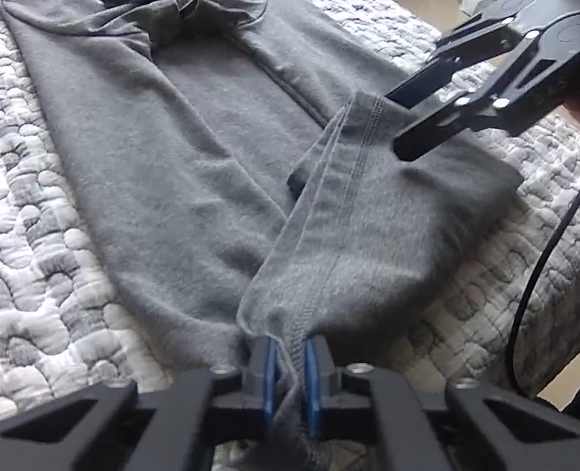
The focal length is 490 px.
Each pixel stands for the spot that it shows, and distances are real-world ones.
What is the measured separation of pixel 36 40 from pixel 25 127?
0.108 metres

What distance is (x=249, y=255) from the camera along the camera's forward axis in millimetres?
231

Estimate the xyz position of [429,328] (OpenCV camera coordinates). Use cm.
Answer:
(6.9, 4.6, 23.1)

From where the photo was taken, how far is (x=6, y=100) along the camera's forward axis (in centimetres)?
28.9

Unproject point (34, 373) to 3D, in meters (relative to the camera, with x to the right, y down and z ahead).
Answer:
(-0.105, 0.057, 0.175)

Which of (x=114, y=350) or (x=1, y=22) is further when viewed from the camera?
(x=1, y=22)

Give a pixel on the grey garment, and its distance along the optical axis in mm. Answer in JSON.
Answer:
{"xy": [177, 138], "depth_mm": 275}

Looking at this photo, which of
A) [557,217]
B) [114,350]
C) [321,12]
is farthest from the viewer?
[321,12]

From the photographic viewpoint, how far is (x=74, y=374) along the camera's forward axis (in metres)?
0.181

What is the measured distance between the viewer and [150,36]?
0.345 meters

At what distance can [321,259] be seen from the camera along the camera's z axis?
0.208 m

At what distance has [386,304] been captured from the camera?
196 millimetres

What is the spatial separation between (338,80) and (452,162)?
0.113 metres

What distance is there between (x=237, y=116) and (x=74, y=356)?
0.612ft

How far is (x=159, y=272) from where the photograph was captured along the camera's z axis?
0.215 meters

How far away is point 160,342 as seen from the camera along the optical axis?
197 millimetres

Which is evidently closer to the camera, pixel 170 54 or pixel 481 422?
pixel 481 422

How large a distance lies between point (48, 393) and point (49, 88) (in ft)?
0.686
